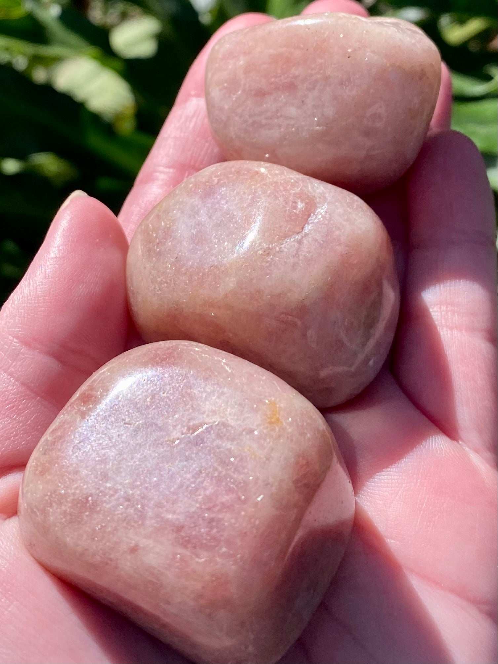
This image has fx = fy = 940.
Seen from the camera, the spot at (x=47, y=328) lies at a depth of 15.3 cm.
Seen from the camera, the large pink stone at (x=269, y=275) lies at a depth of 14.8 cm.
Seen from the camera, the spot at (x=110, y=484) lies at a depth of 13.6 cm.
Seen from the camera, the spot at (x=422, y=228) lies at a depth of 17.2 cm.
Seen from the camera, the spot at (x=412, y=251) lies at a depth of 17.3 cm.
